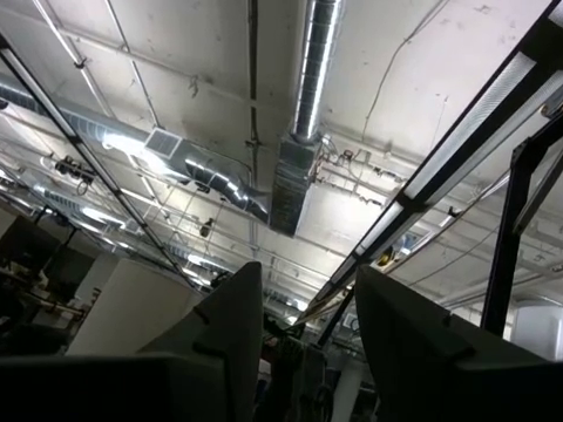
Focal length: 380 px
Which one is more in the foreground, the spot at x=534, y=90 or the spot at x=481, y=43?
The spot at x=534, y=90.

If I drew a straight line from the spot at x=459, y=82 to the spot at x=211, y=349, how long would it be?
About 2.39 m.

Tell me the distance between the camera and the spot at x=347, y=43.
About 2.19 m.

Give me the depth of the spot at x=433, y=111.
About 2.34 m.

Find the depth of the spot at x=459, y=82.
About 2.11 m.

